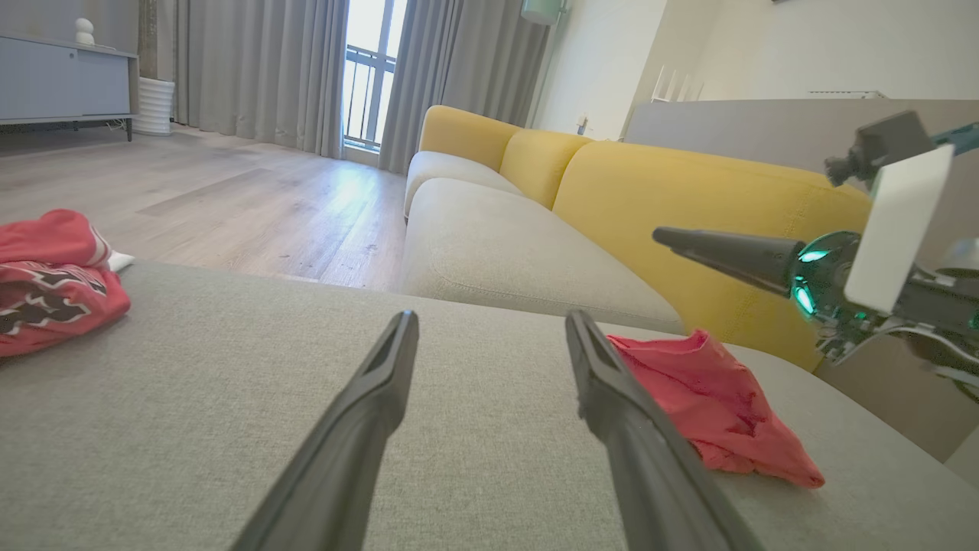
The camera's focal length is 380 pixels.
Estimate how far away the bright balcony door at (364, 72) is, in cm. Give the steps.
Real span ≈ 44.0 cm
Edges: (343, 69), (393, 77)
Span in pixels = √((393 - 343)² + (77 - 69)²) = 51 px
Distance from the camera = focal length × real span / span in pixels = 380 × 44.0 / 51 = 327.8 cm
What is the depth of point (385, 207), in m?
2.291
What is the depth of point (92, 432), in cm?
19.2
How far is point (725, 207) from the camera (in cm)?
79.1
